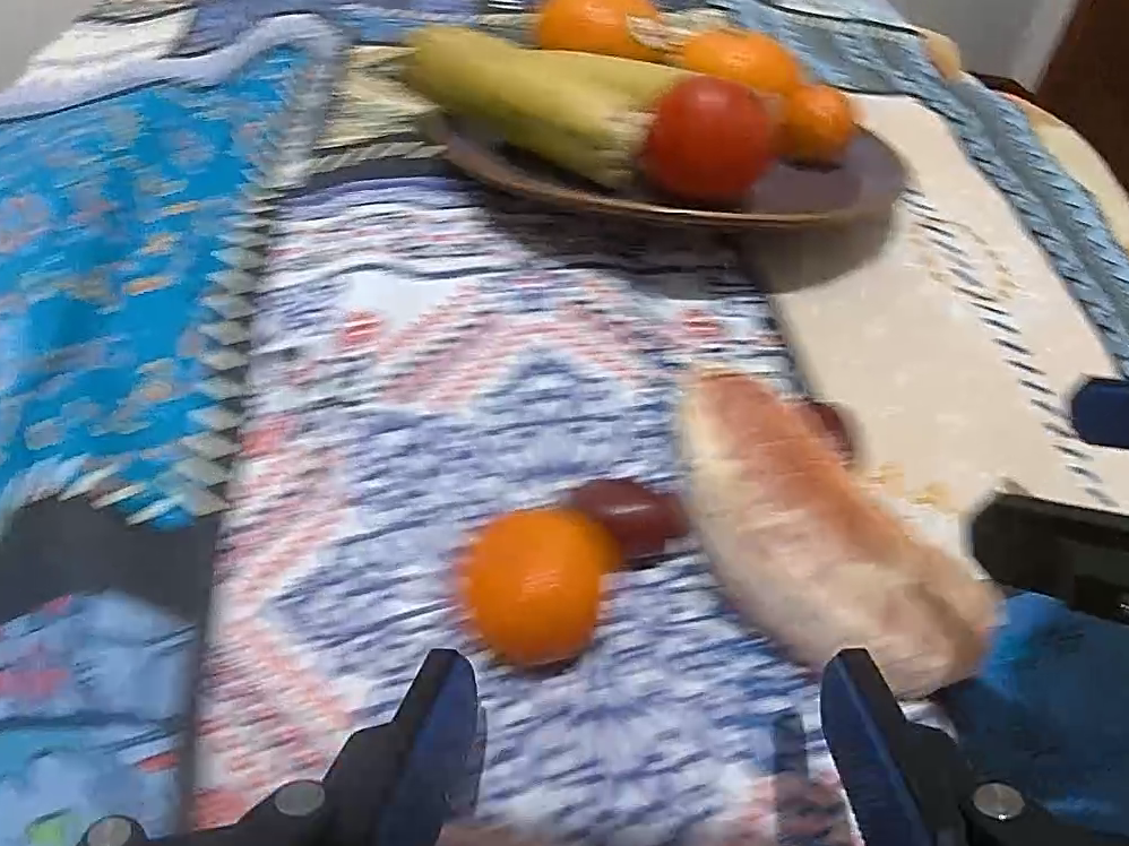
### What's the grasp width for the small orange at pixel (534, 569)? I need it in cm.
3 centimeters

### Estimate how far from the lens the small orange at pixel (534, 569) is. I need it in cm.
14 centimeters

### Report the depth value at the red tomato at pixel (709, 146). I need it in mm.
208 millimeters

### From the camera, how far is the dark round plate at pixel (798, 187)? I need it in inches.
10 inches

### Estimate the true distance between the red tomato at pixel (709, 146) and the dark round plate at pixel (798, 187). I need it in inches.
3 inches

